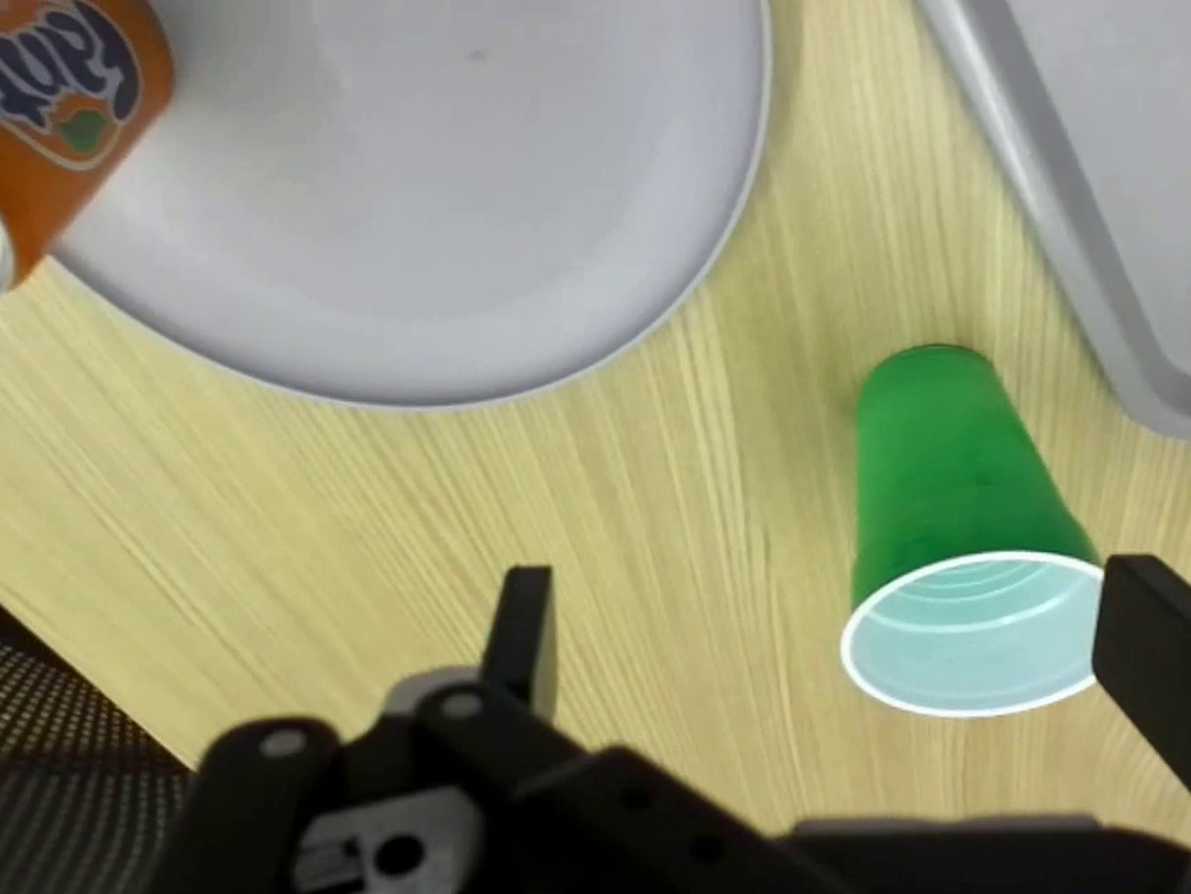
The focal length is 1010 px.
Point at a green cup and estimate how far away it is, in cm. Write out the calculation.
Location: (968, 634)
Endpoints: (962, 716), (989, 364)
Span in the image = √((989 − 962)² + (716 − 364)²) = 353 px
Real span ≈ 13.0 cm
Depth = focal length × real span ÷ span in the image = 1010 × 13.0 ÷ 353 = 37.2 cm
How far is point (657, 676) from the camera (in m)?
0.566
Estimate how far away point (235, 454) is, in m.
0.449
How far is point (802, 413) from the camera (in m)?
0.417
